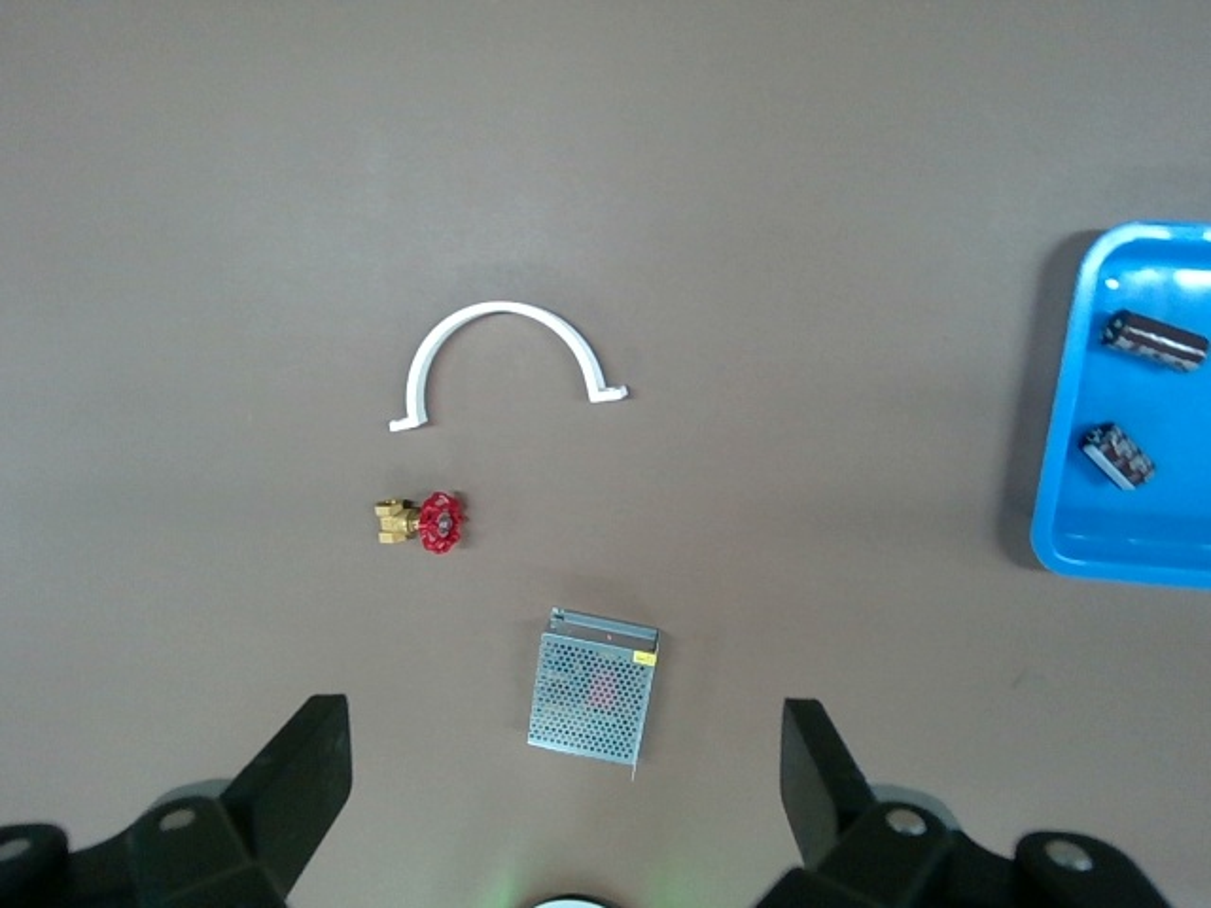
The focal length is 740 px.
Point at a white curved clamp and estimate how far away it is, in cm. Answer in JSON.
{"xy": [419, 377], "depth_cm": 61.0}
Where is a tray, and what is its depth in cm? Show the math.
Pixel: (1100, 530)
Edges: (1121, 226), (1121, 579)
Size in the image = 579 - 226 = 353 px
Actual size: about 26.4 cm
Depth = focal length * actual size / size in the image = 740 * 26.4 / 353 = 55.3 cm
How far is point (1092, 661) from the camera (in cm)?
60.6
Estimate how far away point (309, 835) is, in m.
0.132
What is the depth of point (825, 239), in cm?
56.4
